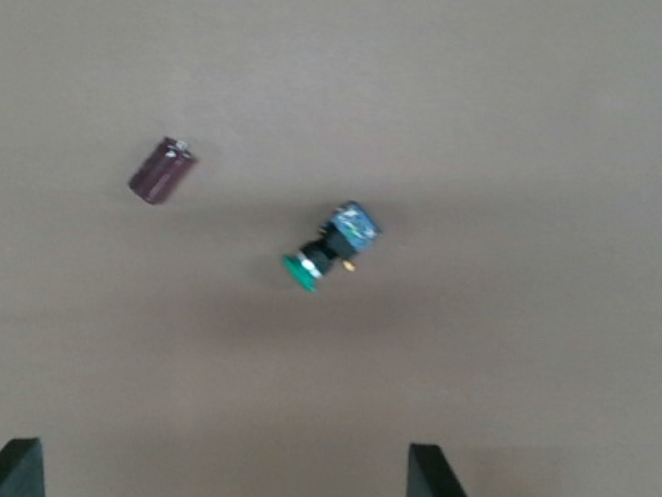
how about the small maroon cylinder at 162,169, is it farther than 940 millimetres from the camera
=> no
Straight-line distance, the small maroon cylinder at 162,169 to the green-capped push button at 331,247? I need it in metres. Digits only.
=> 0.150
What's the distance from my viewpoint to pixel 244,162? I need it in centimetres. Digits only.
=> 51.2
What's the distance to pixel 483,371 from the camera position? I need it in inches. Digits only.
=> 22.0
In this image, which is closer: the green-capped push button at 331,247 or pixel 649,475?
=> green-capped push button at 331,247
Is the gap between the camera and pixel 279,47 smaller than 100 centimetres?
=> yes
